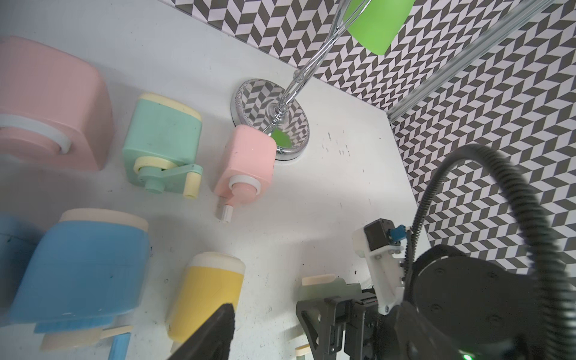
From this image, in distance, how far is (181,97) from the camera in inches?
12.24

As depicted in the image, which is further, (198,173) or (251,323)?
(251,323)

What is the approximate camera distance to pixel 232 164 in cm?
23.2

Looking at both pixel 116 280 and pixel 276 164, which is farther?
pixel 276 164

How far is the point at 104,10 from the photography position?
293 millimetres

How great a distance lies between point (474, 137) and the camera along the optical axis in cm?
57.2

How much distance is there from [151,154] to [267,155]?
12.5 centimetres

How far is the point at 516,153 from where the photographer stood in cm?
50.1

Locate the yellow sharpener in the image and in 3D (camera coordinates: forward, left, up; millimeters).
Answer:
(209, 299), at (174, 79, -90)

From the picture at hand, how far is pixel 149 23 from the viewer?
32.7 centimetres

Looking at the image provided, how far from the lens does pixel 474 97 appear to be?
57.5 cm

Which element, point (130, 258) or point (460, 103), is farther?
point (460, 103)

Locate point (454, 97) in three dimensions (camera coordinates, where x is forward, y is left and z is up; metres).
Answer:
(0.617, -0.472, 0.265)

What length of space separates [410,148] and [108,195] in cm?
80.3

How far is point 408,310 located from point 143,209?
0.880 ft

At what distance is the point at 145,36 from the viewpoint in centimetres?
31.3

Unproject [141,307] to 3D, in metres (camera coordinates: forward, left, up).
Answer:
(0.201, 0.159, -0.111)
